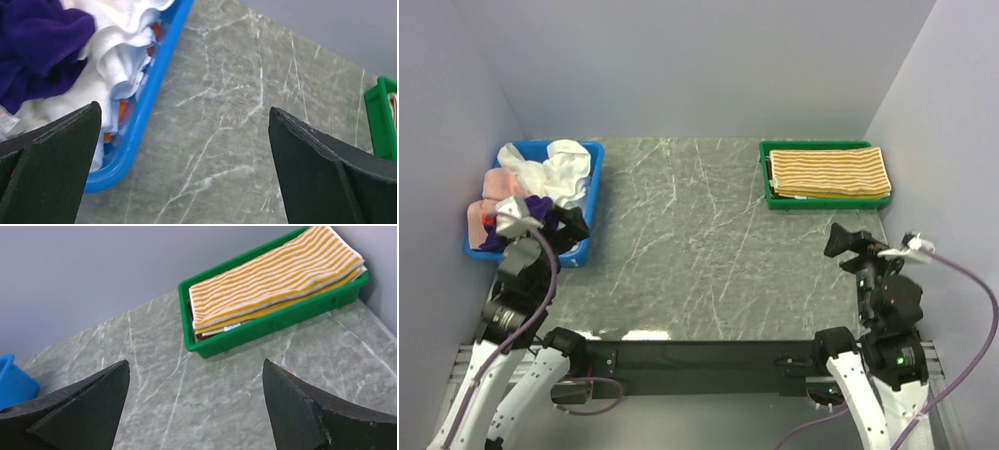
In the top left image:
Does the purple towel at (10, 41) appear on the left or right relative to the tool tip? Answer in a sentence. The lateral correction needed for the purple towel at (10, 41) is to the left.
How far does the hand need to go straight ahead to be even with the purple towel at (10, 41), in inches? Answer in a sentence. In the gripper's forward direction, the gap from the tips to the purple towel at (10, 41) measures 4.4 inches.
